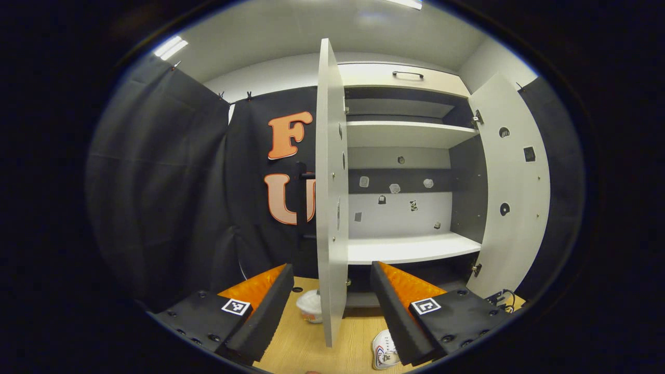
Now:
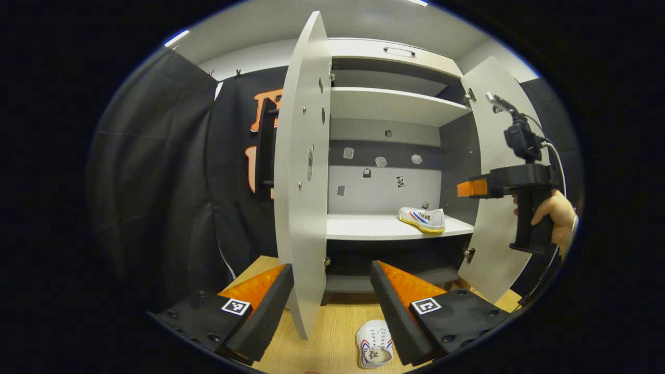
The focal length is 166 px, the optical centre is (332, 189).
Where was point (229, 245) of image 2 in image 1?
[250, 265]
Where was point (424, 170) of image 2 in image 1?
[435, 193]
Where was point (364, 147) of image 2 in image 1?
[378, 175]
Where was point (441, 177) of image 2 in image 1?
[452, 199]
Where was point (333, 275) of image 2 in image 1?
[352, 292]
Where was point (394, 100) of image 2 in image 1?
[405, 130]
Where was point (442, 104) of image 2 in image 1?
[452, 130]
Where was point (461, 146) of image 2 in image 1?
[469, 168]
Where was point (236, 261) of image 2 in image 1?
hidden
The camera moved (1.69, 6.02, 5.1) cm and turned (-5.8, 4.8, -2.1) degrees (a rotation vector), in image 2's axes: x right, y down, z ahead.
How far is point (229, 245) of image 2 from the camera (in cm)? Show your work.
In image 1: (250, 265)
Lens distortion: too large to triangulate
Estimated depth: about 84.2 cm
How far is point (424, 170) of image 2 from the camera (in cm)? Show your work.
In image 1: (435, 193)
Lens distortion: too large to triangulate
Estimated depth: about 61.9 cm
